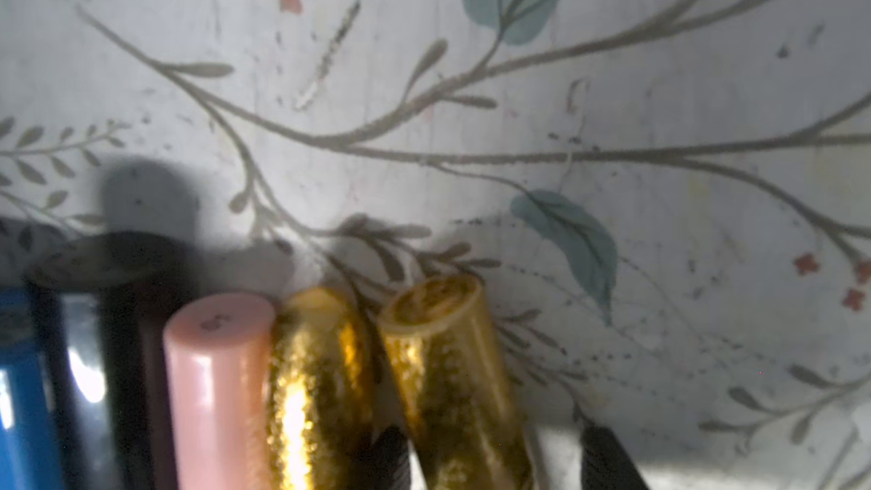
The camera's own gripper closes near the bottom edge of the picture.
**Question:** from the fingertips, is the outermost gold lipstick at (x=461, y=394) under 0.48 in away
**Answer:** nope

